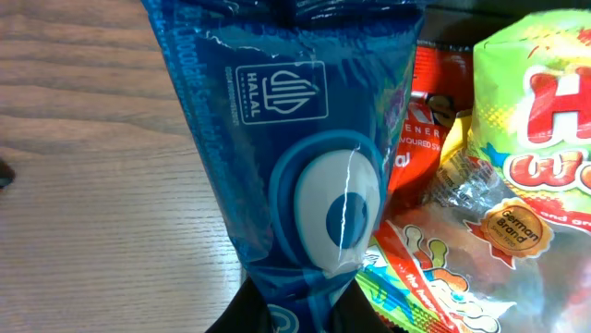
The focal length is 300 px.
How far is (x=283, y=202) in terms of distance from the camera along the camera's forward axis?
5.9cm

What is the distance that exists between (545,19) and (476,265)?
0.08 m

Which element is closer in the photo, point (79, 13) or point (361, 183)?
point (361, 183)

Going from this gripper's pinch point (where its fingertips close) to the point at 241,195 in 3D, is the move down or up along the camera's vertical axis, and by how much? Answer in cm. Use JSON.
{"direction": "up", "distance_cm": 2.8}

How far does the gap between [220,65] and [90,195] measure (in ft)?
0.54

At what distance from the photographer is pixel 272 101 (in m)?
0.05

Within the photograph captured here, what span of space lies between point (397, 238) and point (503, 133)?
2.04 inches

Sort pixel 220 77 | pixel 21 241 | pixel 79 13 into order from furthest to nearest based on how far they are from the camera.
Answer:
pixel 21 241
pixel 79 13
pixel 220 77

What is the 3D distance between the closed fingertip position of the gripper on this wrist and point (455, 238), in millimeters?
67

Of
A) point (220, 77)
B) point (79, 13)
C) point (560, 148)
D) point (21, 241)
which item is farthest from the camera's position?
point (21, 241)

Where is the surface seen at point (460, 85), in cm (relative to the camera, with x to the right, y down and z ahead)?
(7.6, -3.8, 13.9)

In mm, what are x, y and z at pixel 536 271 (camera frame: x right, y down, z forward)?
(90, 39, 111)

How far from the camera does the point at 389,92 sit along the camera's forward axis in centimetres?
6.0

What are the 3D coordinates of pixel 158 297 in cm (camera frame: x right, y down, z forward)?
(-9.2, 8.6, 19.6)

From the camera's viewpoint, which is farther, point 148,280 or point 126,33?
point 148,280

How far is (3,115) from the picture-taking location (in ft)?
0.51

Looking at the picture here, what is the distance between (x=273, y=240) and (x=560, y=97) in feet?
0.30

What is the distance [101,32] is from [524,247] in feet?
0.70

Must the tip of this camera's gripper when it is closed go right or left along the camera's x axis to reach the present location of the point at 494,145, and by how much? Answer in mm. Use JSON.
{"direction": "right", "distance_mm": 69}

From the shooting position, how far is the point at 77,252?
182 mm

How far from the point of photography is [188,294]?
0.648 feet

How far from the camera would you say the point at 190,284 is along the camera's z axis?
195 millimetres

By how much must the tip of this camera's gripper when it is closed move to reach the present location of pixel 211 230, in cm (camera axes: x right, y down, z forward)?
(-5.2, 0.6, 9.0)

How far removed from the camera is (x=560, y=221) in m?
0.10

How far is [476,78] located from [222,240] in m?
0.16

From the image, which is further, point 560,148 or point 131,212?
point 131,212

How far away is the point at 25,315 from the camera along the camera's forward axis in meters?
0.19
